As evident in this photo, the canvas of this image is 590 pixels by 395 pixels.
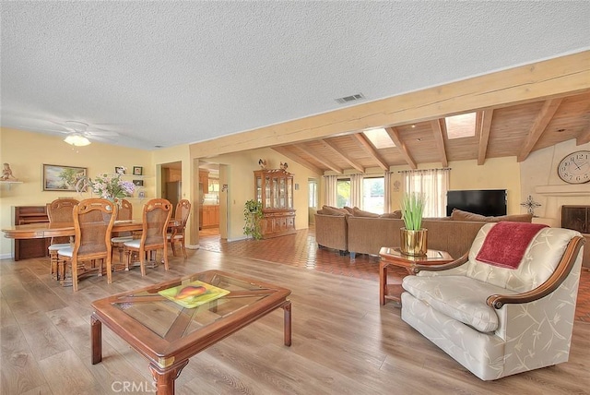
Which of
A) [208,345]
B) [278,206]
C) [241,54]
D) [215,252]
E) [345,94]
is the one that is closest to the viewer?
[208,345]

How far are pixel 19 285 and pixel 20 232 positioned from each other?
93 centimetres

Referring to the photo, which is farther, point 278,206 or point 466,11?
point 278,206

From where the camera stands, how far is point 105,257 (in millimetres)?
3150

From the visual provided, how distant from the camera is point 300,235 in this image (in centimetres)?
755

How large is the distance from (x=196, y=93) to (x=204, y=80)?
1.32 ft

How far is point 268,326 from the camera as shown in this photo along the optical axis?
6.90ft

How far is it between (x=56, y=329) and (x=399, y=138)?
6.80 m

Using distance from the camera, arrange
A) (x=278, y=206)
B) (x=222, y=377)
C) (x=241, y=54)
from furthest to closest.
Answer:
(x=278, y=206) → (x=241, y=54) → (x=222, y=377)

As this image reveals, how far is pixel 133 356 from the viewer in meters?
1.69

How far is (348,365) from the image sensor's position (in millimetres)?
1603

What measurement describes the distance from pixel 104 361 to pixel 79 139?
142 inches

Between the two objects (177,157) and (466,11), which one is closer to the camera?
(466,11)

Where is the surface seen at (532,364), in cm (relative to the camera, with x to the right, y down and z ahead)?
(145, 102, 152)

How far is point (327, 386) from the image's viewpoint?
1.42 meters

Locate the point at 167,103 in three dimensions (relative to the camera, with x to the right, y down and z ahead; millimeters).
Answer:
(-1740, -1275, 3389)

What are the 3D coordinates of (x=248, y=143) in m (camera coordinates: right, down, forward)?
(-0.87, -1.01, 4.66)

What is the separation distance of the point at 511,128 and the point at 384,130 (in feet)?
8.33

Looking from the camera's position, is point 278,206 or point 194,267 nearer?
point 194,267

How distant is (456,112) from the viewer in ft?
8.92

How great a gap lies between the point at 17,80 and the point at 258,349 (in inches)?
145

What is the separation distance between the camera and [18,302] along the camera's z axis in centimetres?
254

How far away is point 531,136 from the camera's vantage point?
5094 mm
